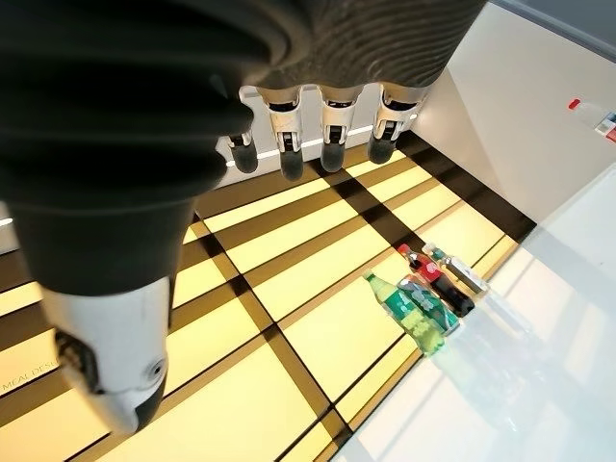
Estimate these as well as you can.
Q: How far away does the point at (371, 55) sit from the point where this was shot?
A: The point at (371, 55) sits 7.9cm from the camera.
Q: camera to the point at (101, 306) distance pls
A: The distance between the lens and the point at (101, 306) is 6.1cm.
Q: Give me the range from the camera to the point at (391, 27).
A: From where the picture was taken, the point at (391, 27) is about 7.2cm away.
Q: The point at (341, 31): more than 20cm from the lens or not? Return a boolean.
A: False
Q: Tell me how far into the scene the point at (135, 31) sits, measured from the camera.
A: In camera coordinates, the point at (135, 31) has a depth of 4.5cm.
